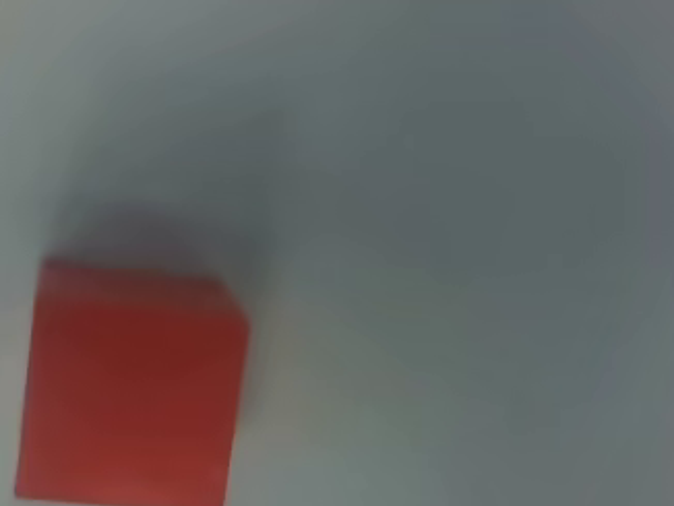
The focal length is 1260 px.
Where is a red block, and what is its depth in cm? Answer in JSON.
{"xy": [131, 385], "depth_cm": 23.7}
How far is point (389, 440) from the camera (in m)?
0.286
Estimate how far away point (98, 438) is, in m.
0.238
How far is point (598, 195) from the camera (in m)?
0.278
